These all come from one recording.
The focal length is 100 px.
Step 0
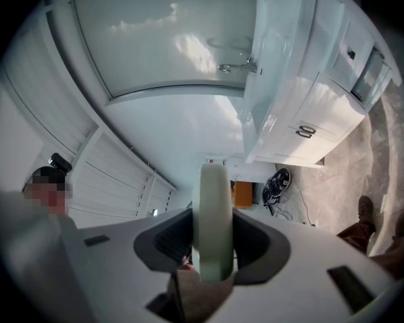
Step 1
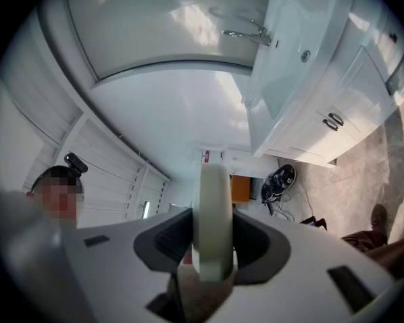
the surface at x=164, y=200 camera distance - 169 inches.
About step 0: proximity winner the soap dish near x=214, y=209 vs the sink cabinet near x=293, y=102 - The soap dish.
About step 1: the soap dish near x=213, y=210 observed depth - 4 inches.
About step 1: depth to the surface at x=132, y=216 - 91 inches.
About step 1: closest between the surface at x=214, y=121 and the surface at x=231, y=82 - The surface at x=231, y=82.
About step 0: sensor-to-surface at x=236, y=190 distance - 87 inches.
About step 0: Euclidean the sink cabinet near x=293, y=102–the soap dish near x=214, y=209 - 20 inches.
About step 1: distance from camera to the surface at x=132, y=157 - 91 inches.
